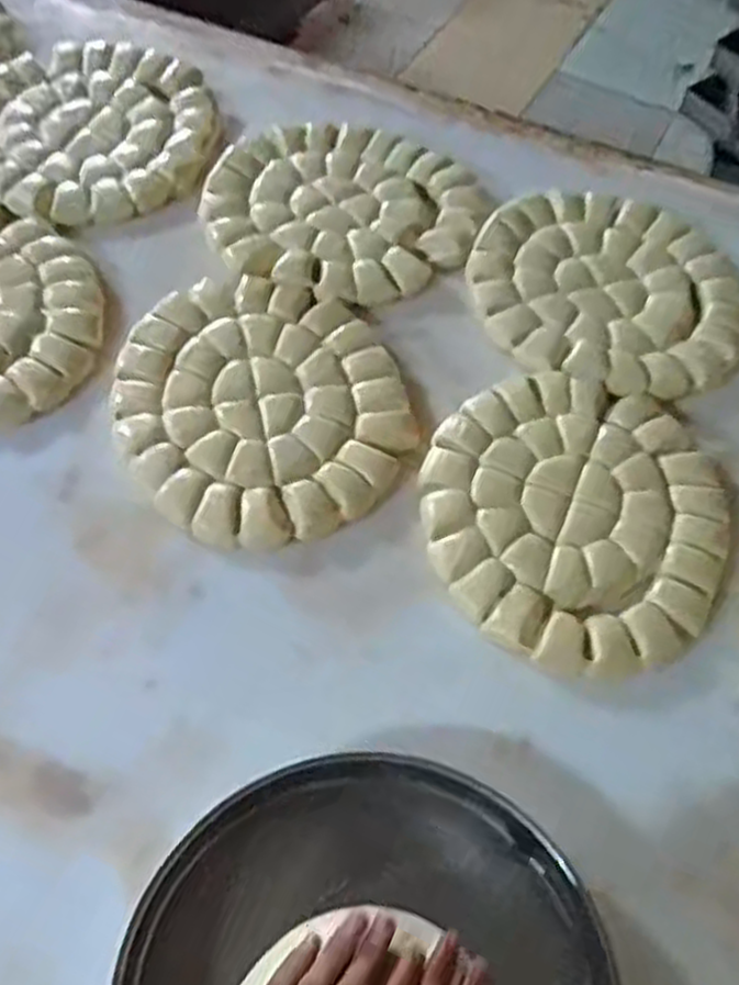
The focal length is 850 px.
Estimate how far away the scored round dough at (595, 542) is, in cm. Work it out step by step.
Edge pixels: (420, 518), (733, 518)
True size: about 27.7 cm
Size in the image = 733 - 420 = 313 px
Distance from the camera = focal length * true size / size in the image = 850 * 27.7 / 313 = 75.2 cm
